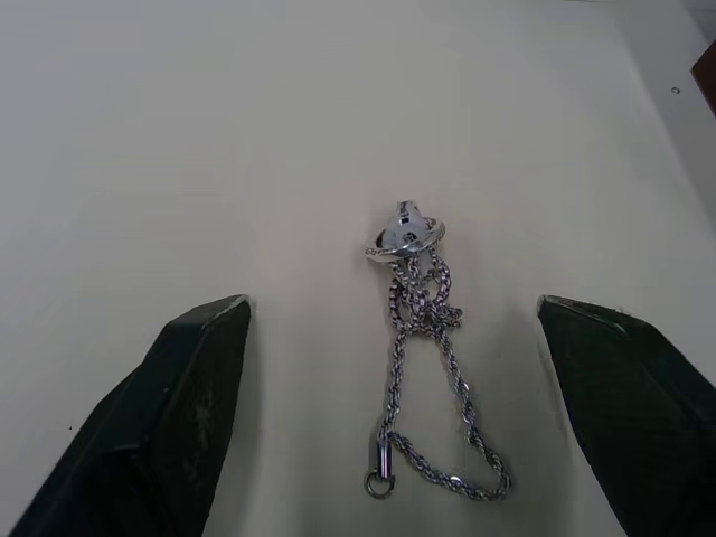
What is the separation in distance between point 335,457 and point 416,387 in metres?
0.023

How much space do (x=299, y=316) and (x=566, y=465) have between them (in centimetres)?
6.7

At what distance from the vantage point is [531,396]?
0.100 metres

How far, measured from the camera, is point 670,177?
139 mm

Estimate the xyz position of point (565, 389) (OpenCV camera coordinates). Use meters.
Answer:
(0.044, 0.026, 0.092)

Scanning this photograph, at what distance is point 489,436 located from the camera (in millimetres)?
95

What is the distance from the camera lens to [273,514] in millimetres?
86

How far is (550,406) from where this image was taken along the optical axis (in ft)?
0.323

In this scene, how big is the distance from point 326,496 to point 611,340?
6.1 centimetres

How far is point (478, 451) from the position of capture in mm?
93

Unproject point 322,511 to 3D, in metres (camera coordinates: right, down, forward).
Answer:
(-0.007, 0.048, 0.086)

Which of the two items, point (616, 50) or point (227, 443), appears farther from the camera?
point (616, 50)

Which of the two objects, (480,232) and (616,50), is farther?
(616,50)

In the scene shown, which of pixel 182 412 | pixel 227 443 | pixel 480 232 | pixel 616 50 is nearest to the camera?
pixel 182 412

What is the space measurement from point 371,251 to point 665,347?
0.063m

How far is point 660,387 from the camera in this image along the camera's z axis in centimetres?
6.3

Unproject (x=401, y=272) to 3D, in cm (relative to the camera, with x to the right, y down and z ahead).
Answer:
(1.0, 0.1, 10.6)

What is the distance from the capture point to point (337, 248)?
0.383 feet

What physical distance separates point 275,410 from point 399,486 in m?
0.030

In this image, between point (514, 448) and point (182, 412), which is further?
point (514, 448)

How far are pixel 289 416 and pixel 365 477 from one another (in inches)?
0.80

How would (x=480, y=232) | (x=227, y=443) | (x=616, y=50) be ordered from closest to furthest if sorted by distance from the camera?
(x=227, y=443) → (x=480, y=232) → (x=616, y=50)

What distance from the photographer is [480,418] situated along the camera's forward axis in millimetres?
97
